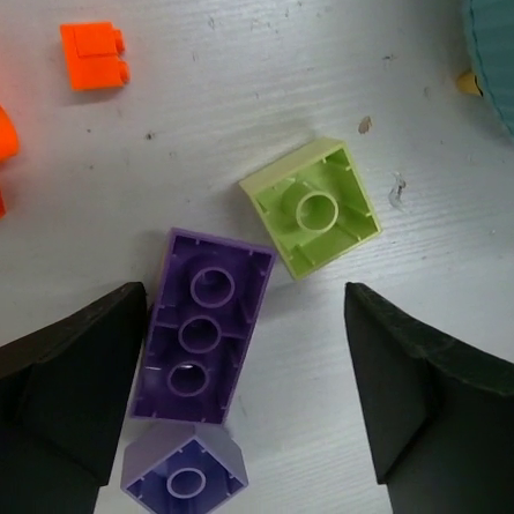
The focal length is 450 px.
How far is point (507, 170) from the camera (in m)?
0.168
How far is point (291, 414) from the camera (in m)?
0.182
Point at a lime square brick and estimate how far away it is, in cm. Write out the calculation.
Position in the image: (311, 202)
Edges: (268, 231), (358, 179)
Size in the image = sqrt((358 - 268)**2 + (231 - 179)**2) = 104 px
True size ~ 3.1 cm
Distance = focal length * true size / size in the image = 450 * 3.1 / 104 = 13.4 cm
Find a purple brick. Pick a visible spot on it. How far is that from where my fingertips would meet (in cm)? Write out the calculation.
Where the fingertips would meet: pixel (241, 292), depth ~ 14.9 cm
Purple brick: pixel (214, 276), depth ~ 13.7 cm
Forward = object depth - fingertip depth = 13.7 - 14.9 = -1.2 cm
Right of the fingertips ~ -0.8 cm
Down from the fingertips ~ -0.6 cm
Distance = sqrt(forward**2 + right**2 + down**2) = sqrt((-1.2)**2 + (-0.8)**2 + (-0.6)**2) = 1.6 cm
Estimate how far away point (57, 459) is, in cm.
8.4
